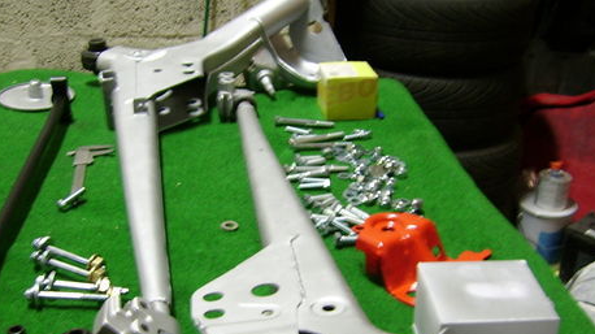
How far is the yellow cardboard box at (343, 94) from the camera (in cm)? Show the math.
Edge pixels: (316, 91), (377, 91)
Real size: about 12.3 cm
Apparent size = 377 - 316 = 61 px
Focal length: about 840 px
Depth = focal length * real size / apparent size = 840 * 12.3 / 61 = 169.4 cm
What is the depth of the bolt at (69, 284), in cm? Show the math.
Edge pixels: (35, 280), (111, 283)
Real size: about 9.9 cm
Apparent size = sqrt((111 - 35)^2 + (283 - 280)^2) = 76 px
Depth = focal length * real size / apparent size = 840 * 9.9 / 76 = 109.4 cm
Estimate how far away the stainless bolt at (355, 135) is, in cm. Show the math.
Edge pixels: (343, 136), (371, 133)
Real size: about 5.1 cm
Apparent size = sqrt((371 - 343)^2 + (136 - 133)^2) = 28 px
Depth = focal length * real size / apparent size = 840 * 5.1 / 28 = 153.0 cm
